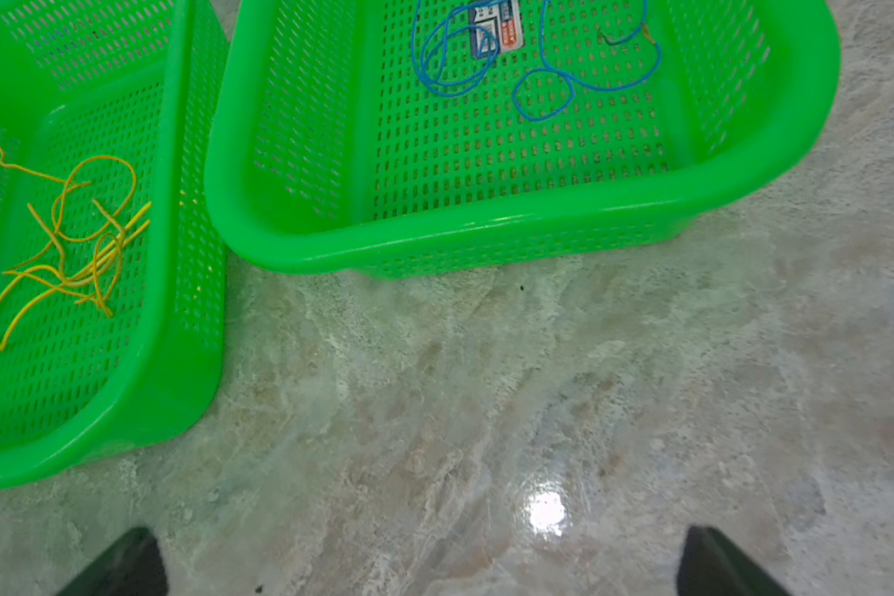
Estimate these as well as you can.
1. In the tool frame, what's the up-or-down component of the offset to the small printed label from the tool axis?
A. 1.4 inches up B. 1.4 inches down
A
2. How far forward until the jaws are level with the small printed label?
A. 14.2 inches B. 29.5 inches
A
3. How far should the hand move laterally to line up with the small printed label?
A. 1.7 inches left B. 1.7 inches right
B
